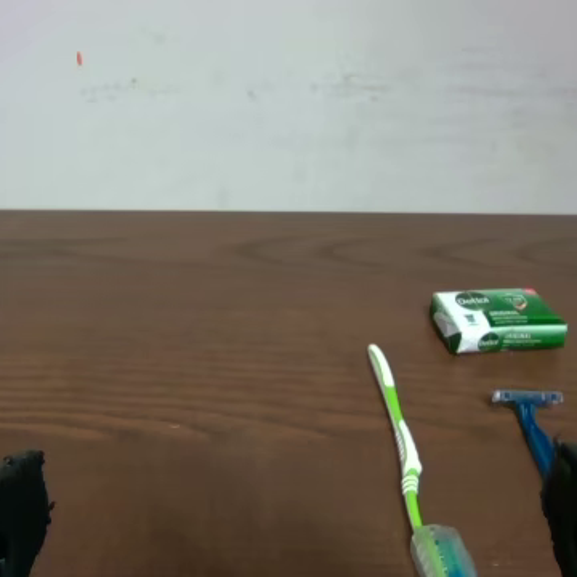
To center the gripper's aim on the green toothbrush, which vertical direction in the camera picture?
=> Down
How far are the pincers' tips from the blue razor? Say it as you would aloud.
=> Twenty-nine centimetres
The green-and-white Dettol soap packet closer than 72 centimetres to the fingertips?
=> Yep
